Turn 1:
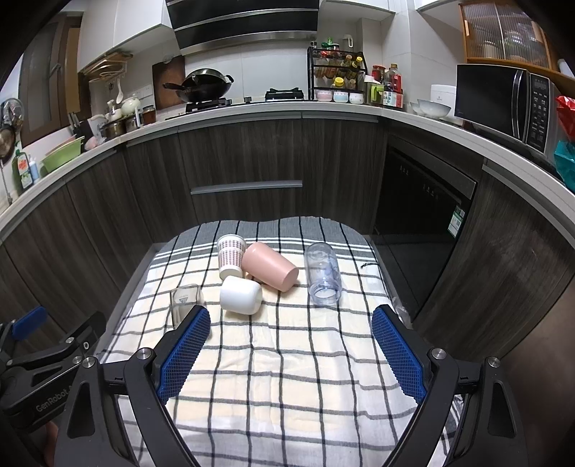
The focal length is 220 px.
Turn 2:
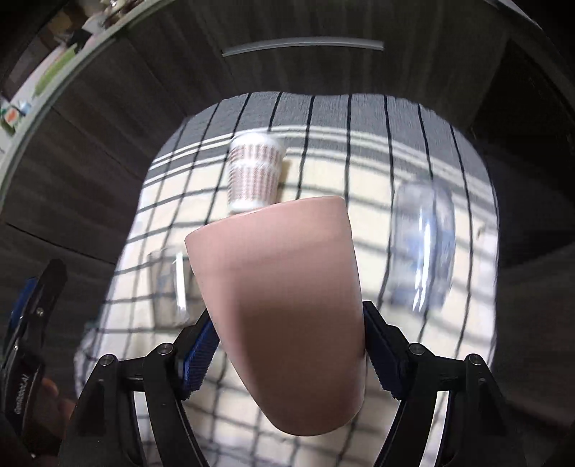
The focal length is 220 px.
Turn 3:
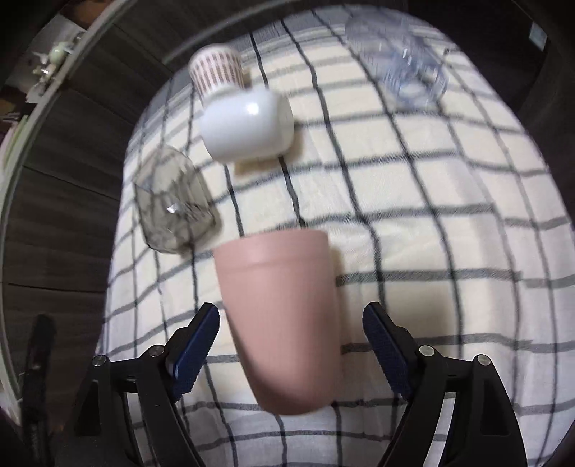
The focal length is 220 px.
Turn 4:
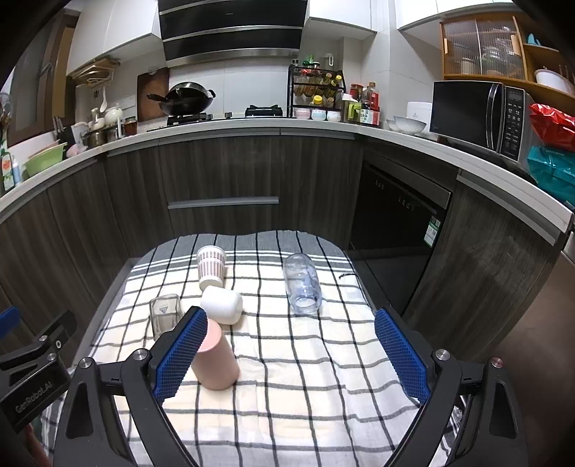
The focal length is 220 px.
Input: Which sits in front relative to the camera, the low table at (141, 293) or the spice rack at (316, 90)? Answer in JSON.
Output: {"answer": "low table"}
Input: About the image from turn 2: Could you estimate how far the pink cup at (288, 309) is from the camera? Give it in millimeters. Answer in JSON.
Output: {"answer_mm": 71}
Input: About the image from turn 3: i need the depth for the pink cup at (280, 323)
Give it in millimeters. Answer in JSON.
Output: {"answer_mm": 101}
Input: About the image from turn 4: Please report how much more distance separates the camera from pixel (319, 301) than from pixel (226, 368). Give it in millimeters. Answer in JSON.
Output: {"answer_mm": 148}
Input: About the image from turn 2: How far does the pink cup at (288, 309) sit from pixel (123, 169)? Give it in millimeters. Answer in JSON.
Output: {"answer_mm": 1014}
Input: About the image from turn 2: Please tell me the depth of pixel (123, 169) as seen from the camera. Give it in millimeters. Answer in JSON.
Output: {"answer_mm": 702}
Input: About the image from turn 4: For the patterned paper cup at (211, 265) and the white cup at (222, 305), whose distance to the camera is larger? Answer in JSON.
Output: {"answer": "patterned paper cup"}
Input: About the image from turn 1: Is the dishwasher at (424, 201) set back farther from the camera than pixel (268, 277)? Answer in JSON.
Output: {"answer": true}
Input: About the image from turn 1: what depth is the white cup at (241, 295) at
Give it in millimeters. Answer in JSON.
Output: {"answer_mm": 378}
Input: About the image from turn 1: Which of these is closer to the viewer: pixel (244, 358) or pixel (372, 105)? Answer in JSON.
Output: {"answer": "pixel (244, 358)"}
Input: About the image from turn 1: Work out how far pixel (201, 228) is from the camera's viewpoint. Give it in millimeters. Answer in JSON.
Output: {"answer_mm": 657}
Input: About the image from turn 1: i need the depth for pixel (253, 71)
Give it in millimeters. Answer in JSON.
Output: {"answer_mm": 1120}
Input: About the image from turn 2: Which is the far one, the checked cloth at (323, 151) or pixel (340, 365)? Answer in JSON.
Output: {"answer": "checked cloth at (323, 151)"}
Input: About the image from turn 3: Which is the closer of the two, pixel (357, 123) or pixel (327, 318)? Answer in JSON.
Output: {"answer": "pixel (327, 318)"}
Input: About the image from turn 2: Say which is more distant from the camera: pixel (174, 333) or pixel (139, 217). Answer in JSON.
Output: {"answer": "pixel (139, 217)"}
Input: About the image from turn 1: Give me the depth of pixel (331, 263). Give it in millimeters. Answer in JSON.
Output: {"answer_mm": 426}
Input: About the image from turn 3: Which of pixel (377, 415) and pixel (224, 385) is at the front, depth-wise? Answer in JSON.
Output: {"answer": "pixel (377, 415)"}
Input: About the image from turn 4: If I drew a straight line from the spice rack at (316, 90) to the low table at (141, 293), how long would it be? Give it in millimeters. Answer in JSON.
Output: {"answer_mm": 1411}
